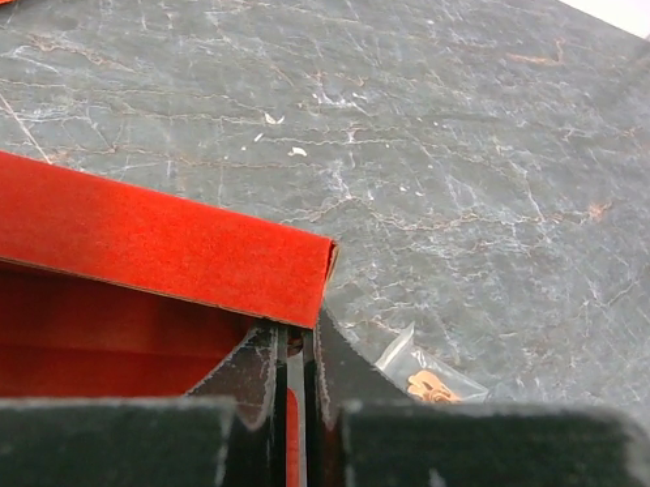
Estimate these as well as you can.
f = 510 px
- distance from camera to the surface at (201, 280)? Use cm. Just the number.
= 10.4
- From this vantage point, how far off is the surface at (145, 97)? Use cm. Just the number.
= 25.1
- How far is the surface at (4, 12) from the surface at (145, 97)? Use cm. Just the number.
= 8.0
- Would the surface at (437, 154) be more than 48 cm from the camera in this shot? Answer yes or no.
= no
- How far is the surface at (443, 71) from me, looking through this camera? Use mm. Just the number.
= 391
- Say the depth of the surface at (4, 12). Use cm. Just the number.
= 24.3
